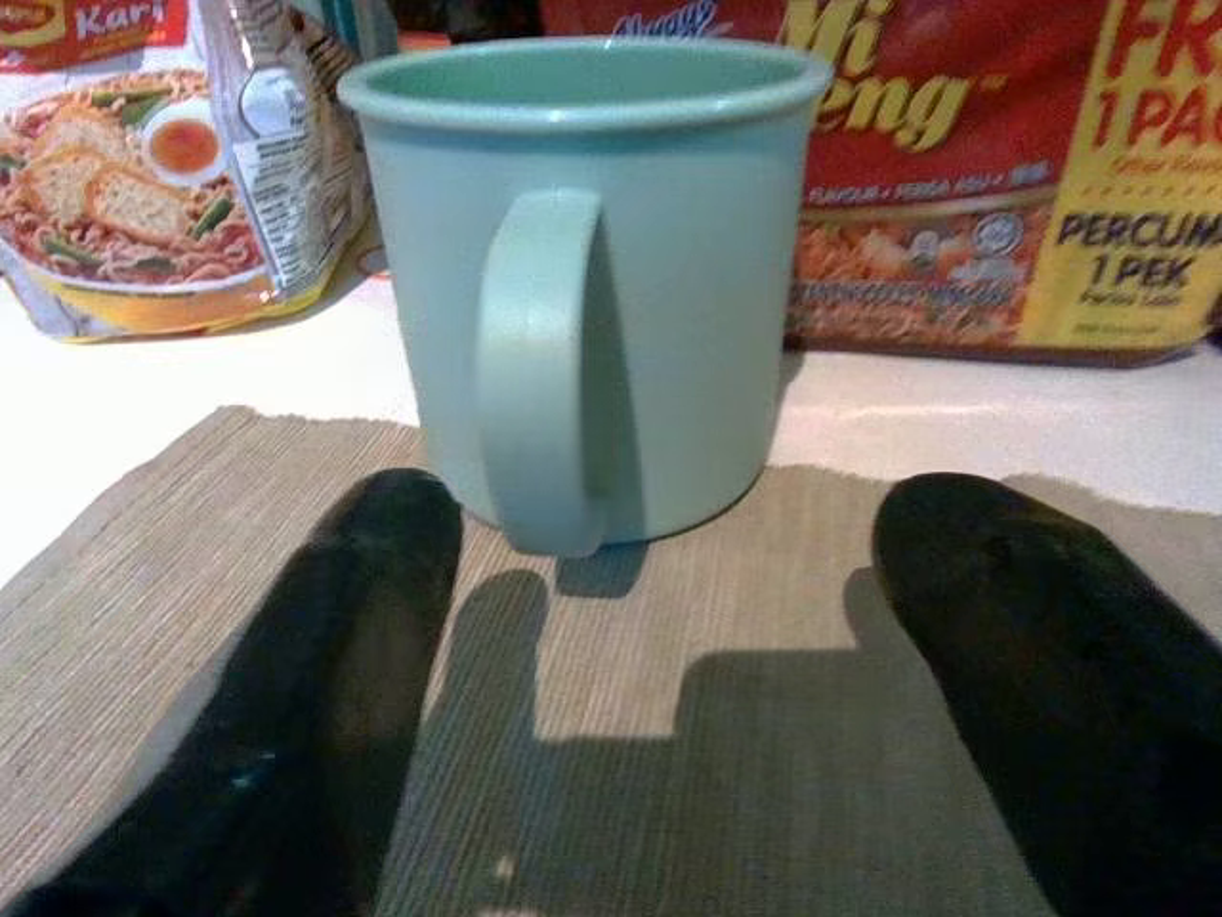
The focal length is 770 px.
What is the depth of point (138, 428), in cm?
19.1
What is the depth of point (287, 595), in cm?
7.1
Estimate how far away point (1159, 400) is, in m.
0.19
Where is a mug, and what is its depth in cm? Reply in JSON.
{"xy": [583, 289], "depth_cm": 9.8}
